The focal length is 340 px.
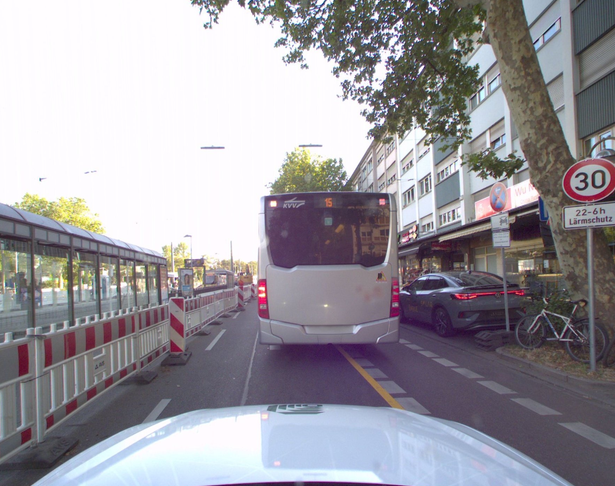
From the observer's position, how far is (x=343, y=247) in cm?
597

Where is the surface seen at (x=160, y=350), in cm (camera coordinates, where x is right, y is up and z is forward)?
(-269, -194, 591)

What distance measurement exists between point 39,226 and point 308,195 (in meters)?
5.55

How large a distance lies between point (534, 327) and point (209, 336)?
725 cm

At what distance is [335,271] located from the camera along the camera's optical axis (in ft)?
19.3

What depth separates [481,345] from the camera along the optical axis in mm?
7054

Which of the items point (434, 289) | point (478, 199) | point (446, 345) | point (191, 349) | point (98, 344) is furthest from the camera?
point (478, 199)

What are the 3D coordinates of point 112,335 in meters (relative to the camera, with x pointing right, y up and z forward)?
(-2.53, -1.18, 4.17)

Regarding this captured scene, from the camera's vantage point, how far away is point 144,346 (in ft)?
17.2

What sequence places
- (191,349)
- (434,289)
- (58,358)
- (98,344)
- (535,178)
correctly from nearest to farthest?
(58,358)
(98,344)
(535,178)
(191,349)
(434,289)

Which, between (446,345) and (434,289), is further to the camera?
(434,289)

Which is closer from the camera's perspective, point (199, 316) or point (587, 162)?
point (587, 162)

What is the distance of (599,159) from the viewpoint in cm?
501

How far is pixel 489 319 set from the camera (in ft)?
25.1

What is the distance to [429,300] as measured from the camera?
29.4 ft

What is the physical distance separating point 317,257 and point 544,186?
3781 millimetres

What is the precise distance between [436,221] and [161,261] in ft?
55.6

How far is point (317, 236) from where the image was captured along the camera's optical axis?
5951 mm

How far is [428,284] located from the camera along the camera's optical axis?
9.43 meters

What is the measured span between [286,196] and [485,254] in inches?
611

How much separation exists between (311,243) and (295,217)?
20.5 inches

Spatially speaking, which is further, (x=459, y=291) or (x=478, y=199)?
(x=478, y=199)

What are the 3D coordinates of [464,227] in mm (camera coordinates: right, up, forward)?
(7147, 644, 16039)
